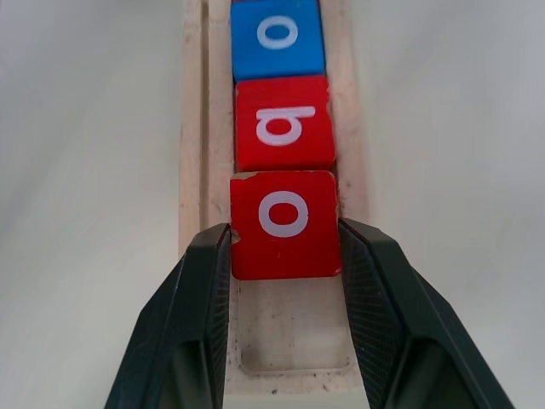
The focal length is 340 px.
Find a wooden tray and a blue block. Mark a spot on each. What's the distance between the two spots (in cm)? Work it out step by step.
Wooden tray: pixel (290, 344), depth: about 10.1 cm
Blue block: pixel (277, 42), depth: about 11.4 cm
Gap across the image: about 9.8 cm
Depth gap = 11.4 - 10.1 = 1.3 cm
Distance = sqrt(gap across the image^2 + depth gap^2) = sqrt(9.8^2 + 1.3^2) = 9.9 cm
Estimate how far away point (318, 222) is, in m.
0.096
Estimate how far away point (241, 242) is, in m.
0.096
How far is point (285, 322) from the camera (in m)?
0.103
